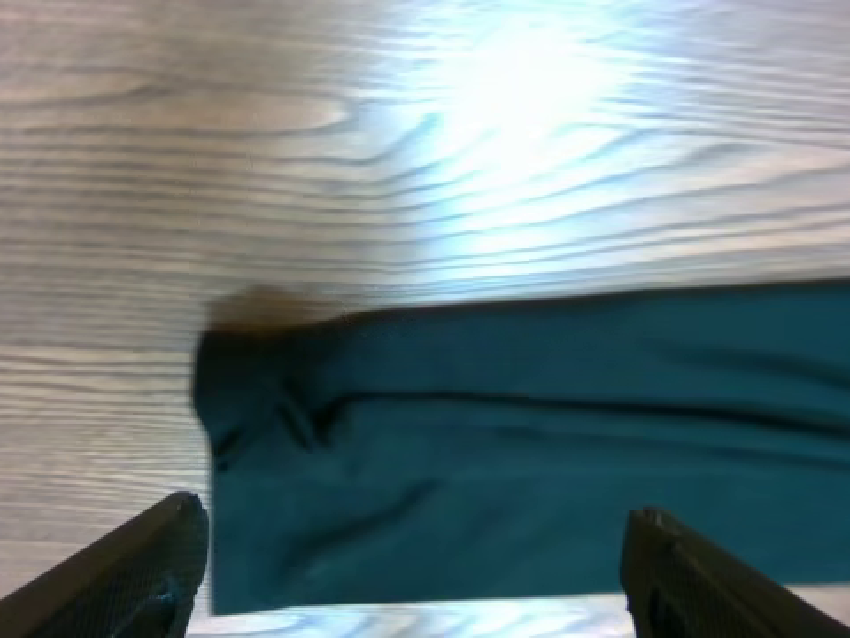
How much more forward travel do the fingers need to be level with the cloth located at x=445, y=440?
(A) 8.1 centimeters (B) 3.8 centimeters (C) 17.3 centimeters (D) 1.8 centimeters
C
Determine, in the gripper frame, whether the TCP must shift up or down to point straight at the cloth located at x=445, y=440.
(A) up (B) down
B
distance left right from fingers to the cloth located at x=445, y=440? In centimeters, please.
right by 1.4 centimeters
